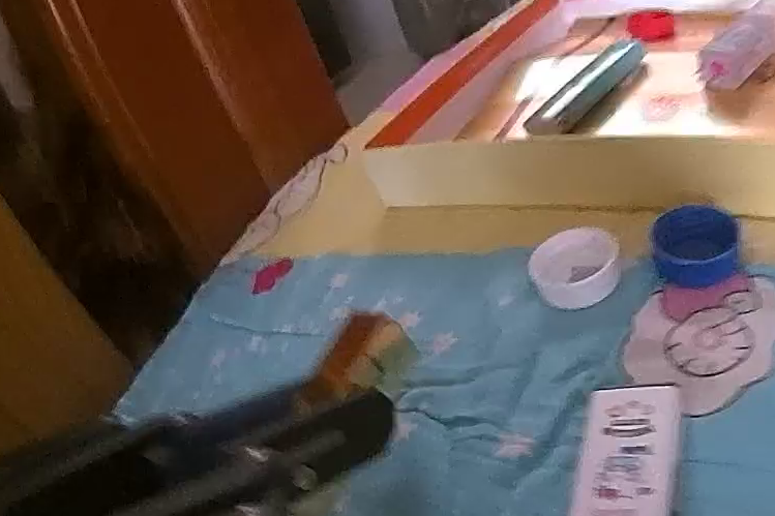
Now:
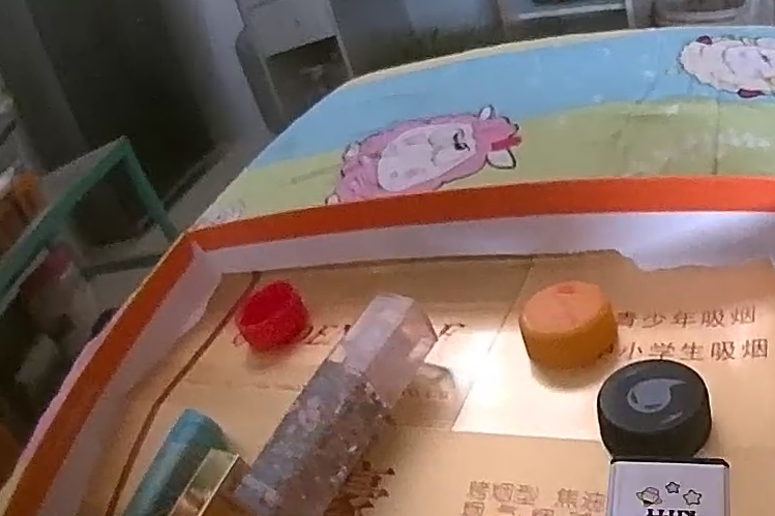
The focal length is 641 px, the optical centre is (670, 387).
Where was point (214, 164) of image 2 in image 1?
[357, 74]
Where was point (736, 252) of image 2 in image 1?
out of view
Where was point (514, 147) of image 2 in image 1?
out of view
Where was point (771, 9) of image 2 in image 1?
out of view
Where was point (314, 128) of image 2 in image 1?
out of view
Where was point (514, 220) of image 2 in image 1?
out of view
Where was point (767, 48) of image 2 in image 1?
out of view
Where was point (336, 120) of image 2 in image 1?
out of view
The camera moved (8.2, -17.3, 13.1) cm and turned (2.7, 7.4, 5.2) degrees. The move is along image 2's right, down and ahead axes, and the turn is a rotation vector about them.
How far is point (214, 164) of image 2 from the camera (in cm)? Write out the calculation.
Same point in image 1: (357, 74)
Lens distortion: too large to triangulate
Depth: about 204.4 cm
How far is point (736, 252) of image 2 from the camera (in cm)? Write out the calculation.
Same point in image 1: out of view, so can't triangulate
Depth: about 21.4 cm
